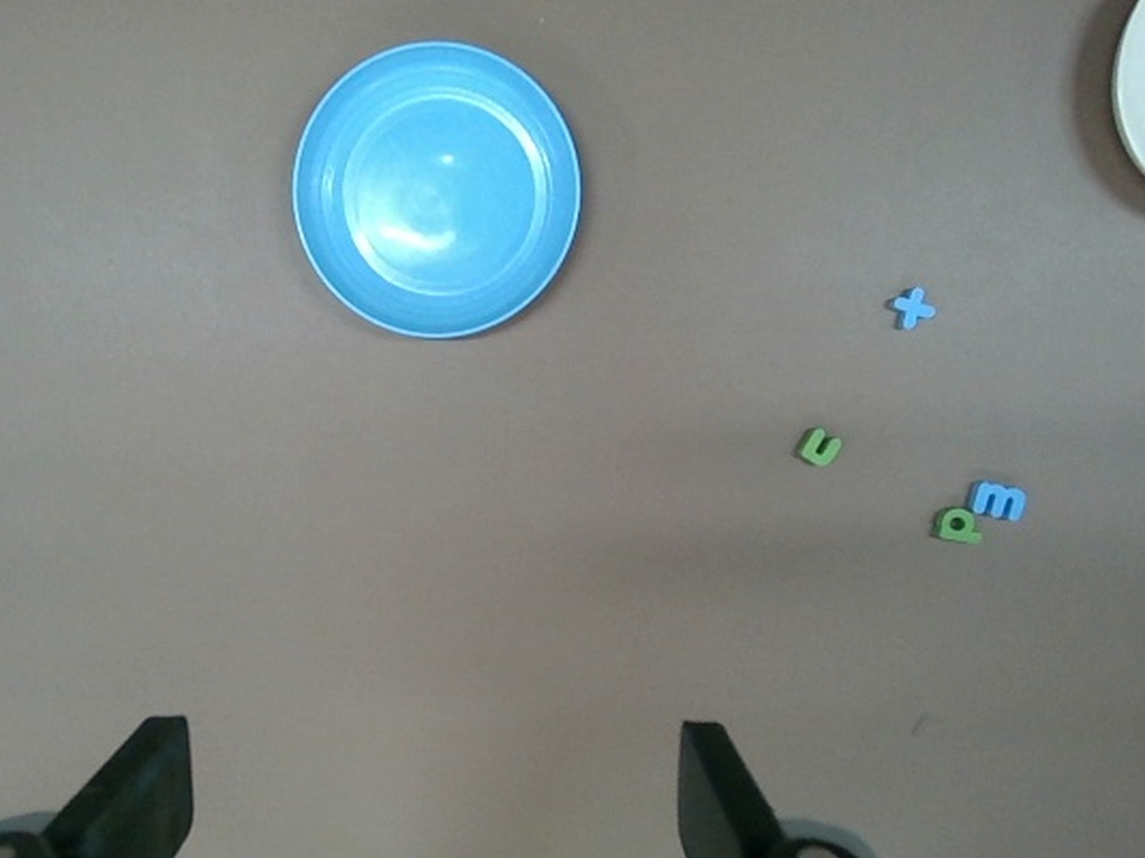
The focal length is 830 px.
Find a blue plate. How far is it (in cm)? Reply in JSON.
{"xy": [437, 187], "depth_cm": 58.9}
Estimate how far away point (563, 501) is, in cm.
62.3
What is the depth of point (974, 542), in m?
0.62
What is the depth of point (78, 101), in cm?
58.7
